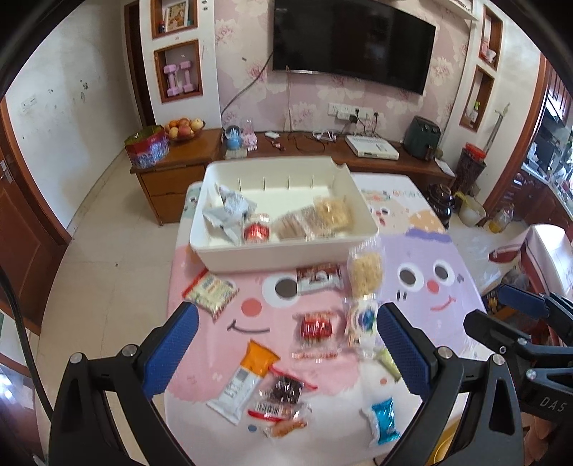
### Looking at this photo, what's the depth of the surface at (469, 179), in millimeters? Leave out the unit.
1299

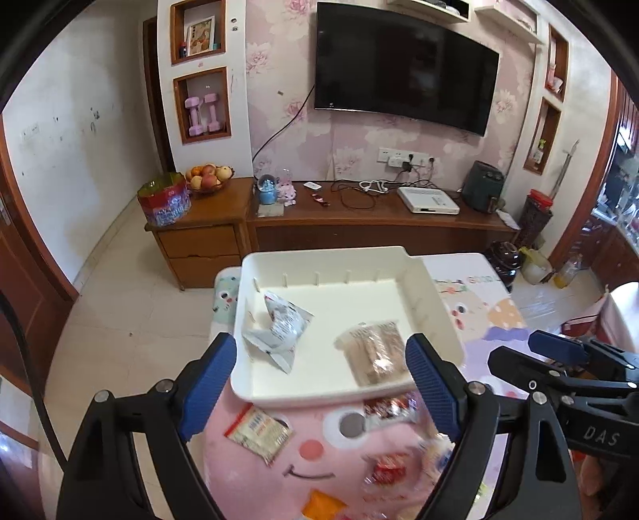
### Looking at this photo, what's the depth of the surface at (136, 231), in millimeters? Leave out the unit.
1694

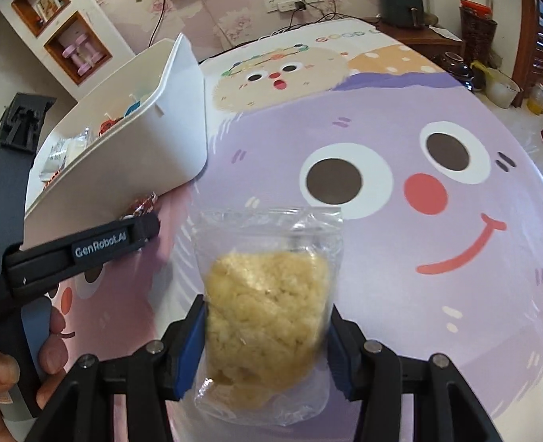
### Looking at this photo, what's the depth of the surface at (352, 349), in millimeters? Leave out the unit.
76

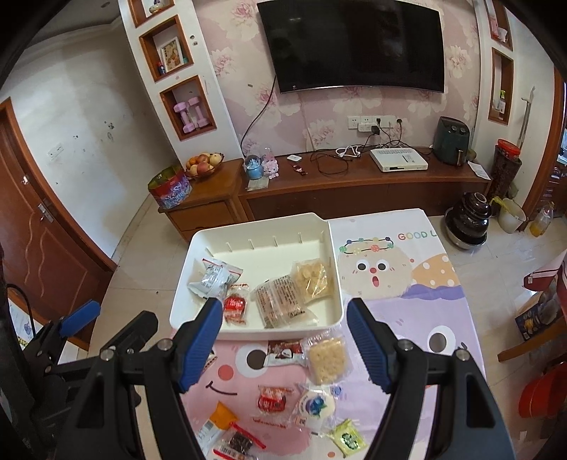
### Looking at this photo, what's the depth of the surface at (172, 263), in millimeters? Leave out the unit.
1515

